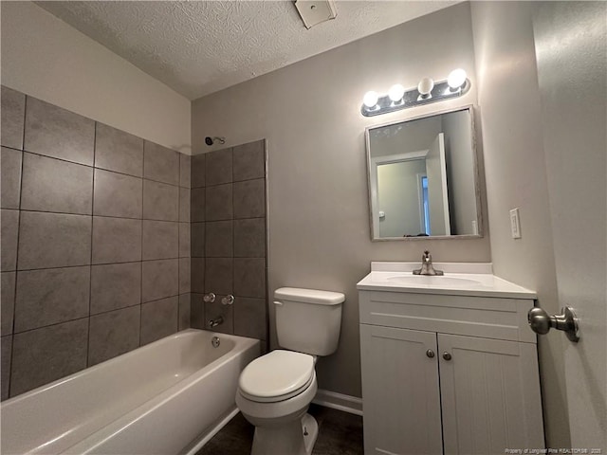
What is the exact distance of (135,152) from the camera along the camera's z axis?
1.76 metres

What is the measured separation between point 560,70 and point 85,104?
2161mm

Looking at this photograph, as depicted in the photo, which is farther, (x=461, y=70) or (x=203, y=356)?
(x=203, y=356)

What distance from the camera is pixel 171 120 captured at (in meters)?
2.06

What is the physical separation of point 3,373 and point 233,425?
45.5 inches

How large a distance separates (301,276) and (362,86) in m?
1.34

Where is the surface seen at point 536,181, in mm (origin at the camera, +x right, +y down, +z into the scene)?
(742, -147, 779)

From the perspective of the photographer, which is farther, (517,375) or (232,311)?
(232,311)

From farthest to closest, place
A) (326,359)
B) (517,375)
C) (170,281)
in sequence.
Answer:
1. (170,281)
2. (326,359)
3. (517,375)

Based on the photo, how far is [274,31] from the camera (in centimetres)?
154

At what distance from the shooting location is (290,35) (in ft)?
5.19

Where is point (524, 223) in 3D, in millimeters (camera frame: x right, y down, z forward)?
(789, -15, 874)

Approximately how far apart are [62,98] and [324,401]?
2.45m

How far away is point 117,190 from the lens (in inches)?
64.2

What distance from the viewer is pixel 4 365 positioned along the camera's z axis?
115 cm

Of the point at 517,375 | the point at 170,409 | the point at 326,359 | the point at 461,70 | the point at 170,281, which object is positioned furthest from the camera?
the point at 170,281

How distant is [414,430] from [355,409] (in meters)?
0.60

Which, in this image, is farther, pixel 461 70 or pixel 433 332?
pixel 461 70

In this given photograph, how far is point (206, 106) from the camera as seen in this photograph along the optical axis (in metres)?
2.18

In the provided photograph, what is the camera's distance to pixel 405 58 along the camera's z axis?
151cm

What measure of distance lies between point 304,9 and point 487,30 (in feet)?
3.07

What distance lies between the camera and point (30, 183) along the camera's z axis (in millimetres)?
1265

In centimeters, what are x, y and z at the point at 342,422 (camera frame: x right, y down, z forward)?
(23, 116, 145)
